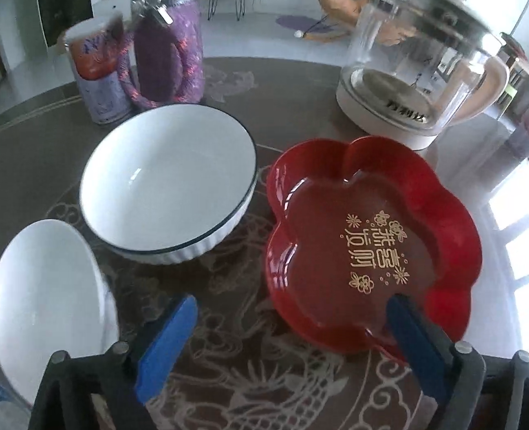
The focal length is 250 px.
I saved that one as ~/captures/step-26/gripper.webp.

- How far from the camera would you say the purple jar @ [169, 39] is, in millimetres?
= 163
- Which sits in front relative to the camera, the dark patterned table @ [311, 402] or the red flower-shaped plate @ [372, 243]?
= dark patterned table
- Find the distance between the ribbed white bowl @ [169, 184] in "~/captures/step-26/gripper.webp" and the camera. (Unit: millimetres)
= 168
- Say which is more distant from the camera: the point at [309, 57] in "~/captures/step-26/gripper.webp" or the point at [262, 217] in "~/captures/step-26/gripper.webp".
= point at [309, 57] in "~/captures/step-26/gripper.webp"
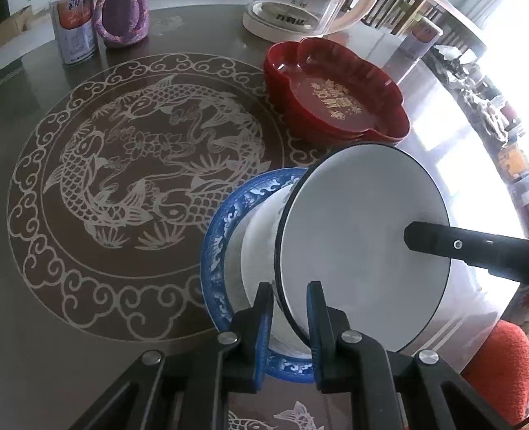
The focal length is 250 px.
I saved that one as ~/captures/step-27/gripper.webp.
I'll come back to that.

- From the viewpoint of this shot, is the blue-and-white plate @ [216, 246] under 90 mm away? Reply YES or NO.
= NO
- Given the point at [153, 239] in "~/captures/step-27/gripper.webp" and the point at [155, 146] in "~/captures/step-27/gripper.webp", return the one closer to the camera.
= point at [153, 239] in "~/captures/step-27/gripper.webp"
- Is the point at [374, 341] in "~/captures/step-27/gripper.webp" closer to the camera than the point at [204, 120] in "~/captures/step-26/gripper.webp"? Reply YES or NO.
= YES
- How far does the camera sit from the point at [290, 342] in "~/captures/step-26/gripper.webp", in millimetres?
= 149
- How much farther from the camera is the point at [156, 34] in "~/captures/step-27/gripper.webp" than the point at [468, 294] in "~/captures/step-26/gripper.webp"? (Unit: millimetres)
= 160
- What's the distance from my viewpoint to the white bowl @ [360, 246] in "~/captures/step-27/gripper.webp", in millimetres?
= 141
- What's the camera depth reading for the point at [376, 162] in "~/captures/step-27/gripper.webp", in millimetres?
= 128
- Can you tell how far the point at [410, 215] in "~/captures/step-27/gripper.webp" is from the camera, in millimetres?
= 138
